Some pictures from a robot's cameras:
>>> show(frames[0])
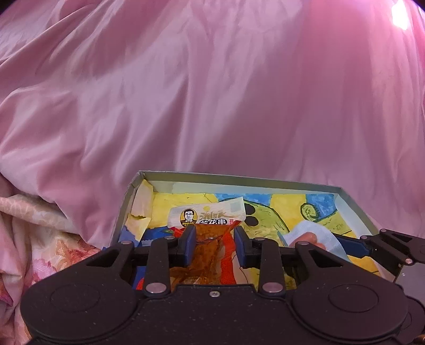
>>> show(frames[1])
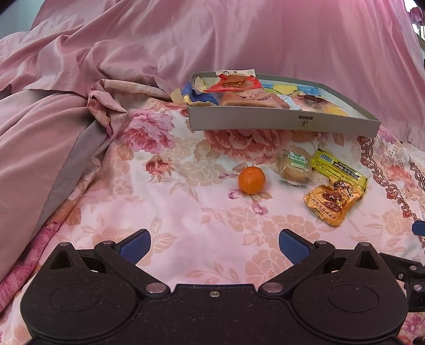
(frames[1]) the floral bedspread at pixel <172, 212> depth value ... 21.7 centimetres
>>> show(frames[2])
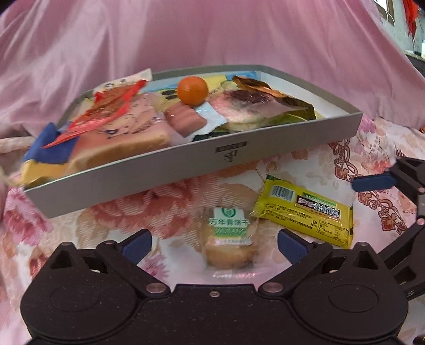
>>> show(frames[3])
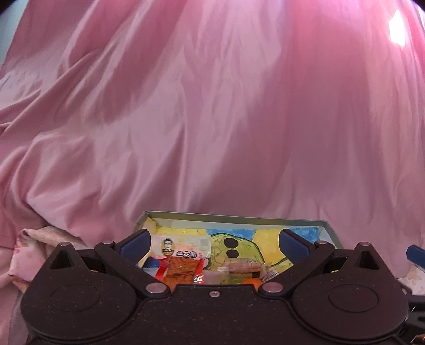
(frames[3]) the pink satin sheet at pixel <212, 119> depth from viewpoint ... 34.2 centimetres
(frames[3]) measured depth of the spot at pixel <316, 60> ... 34.6 centimetres
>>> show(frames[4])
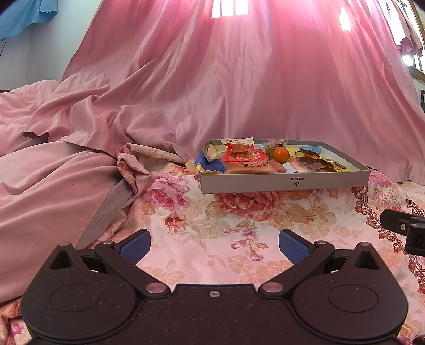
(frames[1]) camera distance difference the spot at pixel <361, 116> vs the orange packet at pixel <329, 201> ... 7.8 centimetres
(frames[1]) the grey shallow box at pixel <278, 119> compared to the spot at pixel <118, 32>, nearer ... the grey shallow box at pixel <278, 119>
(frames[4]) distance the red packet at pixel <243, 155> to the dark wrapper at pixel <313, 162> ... 14.6 centimetres
